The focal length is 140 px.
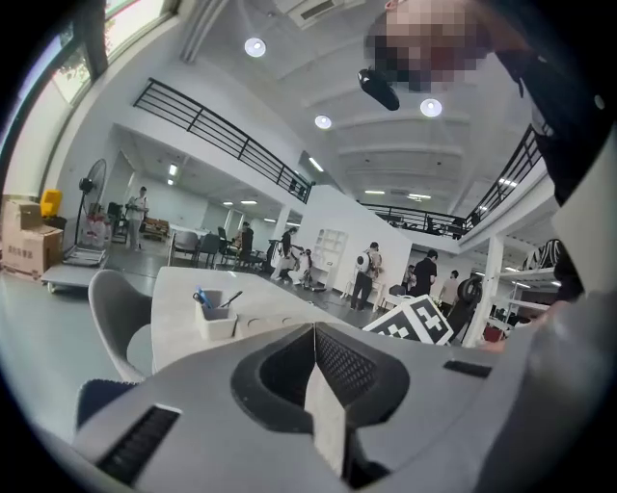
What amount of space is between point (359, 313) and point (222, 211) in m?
7.047

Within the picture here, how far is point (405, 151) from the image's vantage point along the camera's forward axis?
4.575 meters

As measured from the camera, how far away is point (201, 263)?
3.103 metres

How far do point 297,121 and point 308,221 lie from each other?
3.826m

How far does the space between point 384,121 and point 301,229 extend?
4990 mm

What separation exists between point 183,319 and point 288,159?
5.564 meters

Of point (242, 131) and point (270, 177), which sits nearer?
point (242, 131)

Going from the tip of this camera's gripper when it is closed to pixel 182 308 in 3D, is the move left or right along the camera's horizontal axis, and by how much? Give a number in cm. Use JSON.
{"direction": "left", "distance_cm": 43.0}

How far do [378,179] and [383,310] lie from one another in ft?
20.980

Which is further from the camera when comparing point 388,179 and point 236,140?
point 388,179

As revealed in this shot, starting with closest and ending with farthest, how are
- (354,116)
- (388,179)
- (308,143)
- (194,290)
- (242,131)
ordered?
(194,290) → (242,131) → (354,116) → (308,143) → (388,179)

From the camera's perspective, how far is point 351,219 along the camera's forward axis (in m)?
4.402

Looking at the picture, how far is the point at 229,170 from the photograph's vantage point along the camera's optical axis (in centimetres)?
319.5

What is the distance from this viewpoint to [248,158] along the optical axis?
3.558 meters

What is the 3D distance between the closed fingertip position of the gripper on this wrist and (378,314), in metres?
3.858

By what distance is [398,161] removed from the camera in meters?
5.186

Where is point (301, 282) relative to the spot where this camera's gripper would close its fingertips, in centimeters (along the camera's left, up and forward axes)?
(27.0, -94.7, 396.1)

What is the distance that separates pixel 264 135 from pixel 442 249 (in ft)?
22.200

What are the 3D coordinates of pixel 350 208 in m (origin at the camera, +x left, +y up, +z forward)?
(-1.278, 1.259, 4.479)

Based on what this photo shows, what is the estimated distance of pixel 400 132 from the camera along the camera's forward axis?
391.7 centimetres

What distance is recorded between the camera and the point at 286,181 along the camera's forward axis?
5020 mm

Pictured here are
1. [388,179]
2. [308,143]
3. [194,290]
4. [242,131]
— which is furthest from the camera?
[388,179]

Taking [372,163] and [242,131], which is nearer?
[242,131]

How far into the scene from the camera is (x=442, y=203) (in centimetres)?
603.3

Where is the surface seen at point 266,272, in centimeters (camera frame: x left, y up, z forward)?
(133.8, -74.6, 429.7)

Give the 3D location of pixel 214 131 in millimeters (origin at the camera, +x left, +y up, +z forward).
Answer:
(2428, 2953, 2694)

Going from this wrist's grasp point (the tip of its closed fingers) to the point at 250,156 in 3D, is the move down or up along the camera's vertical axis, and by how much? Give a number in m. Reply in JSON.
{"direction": "up", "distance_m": 2.754}
